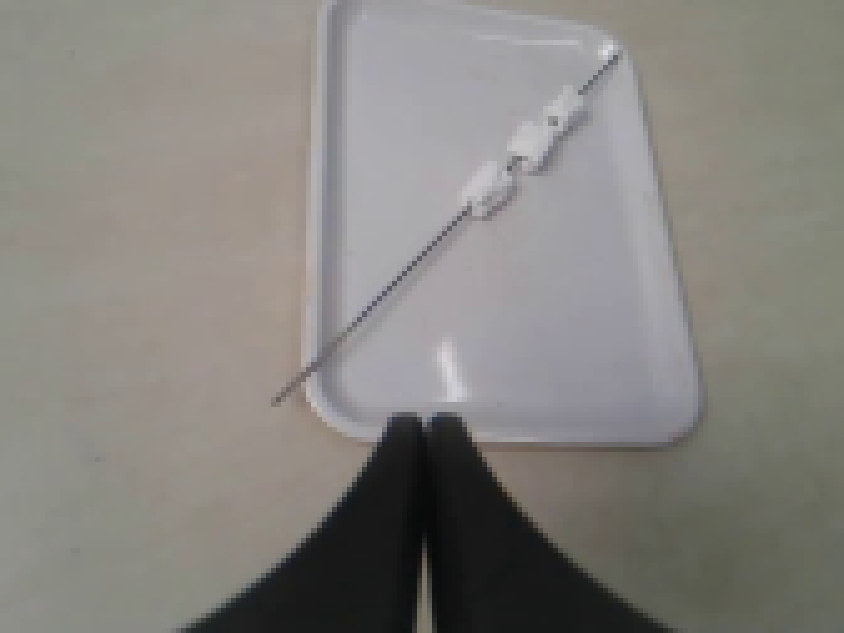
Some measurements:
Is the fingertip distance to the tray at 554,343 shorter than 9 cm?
no
